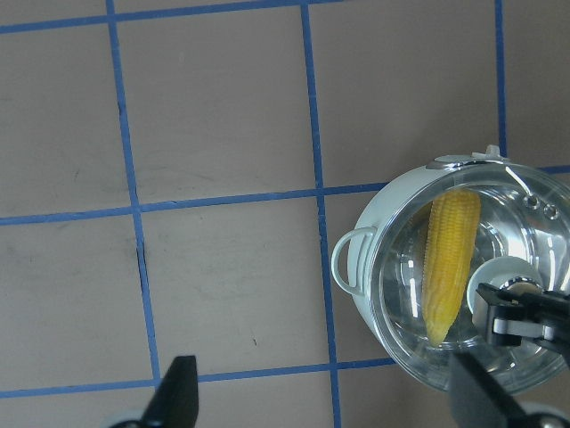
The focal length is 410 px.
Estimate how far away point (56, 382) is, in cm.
55.8
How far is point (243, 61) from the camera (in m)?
0.515
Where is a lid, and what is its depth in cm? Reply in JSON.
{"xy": [523, 226], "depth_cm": 47.3}
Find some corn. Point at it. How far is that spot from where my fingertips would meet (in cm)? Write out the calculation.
Where the fingertips would meet: at (319, 363), depth ~ 16.0 cm
Corn: at (456, 211), depth ~ 44.6 cm
Ahead = object depth - fingertip depth = 44.6 - 16.0 = 28.6 cm
Right of the fingertips ~ 16.9 cm
Down from the fingertips ~ -6.0 cm
Straight-line distance = sqrt(ahead**2 + right**2 + down**2) = sqrt(28.6**2 + 16.9**2 + (-6.0)**2) = 33.8 cm
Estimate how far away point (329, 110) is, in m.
0.523
